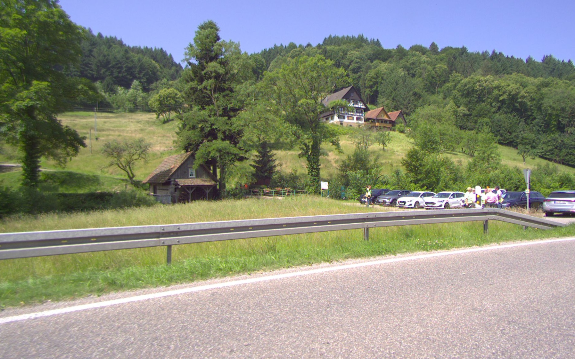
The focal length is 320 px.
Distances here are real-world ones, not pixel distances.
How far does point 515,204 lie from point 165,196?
108ft

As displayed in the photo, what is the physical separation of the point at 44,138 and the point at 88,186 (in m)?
15.9

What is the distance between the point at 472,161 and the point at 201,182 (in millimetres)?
45067

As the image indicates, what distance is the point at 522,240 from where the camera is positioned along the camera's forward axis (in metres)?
7.99

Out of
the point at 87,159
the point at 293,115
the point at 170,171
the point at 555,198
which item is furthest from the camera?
the point at 87,159

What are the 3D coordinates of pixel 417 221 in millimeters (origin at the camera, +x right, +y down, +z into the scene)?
(3008, 936, 7292)

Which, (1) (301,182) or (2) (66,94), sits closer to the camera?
(2) (66,94)

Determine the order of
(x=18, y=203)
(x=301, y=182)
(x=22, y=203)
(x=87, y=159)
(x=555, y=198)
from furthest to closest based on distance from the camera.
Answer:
(x=87, y=159) → (x=301, y=182) → (x=22, y=203) → (x=18, y=203) → (x=555, y=198)

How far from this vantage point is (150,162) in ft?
205

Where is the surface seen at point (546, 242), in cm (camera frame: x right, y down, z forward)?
(637, 149, 779)

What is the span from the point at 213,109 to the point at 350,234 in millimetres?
36660

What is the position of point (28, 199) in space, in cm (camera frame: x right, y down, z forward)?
(-1798, 132, 2193)

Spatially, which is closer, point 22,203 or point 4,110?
point 22,203

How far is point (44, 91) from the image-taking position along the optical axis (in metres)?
25.4

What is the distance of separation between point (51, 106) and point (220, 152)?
17586 millimetres

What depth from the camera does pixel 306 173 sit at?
200 feet

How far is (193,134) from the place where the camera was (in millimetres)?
38740

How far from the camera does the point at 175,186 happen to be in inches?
1502

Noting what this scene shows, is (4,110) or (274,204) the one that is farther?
(4,110)

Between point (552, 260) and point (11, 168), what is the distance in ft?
205

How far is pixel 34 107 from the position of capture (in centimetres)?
2832

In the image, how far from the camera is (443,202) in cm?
2531

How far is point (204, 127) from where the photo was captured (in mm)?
41125
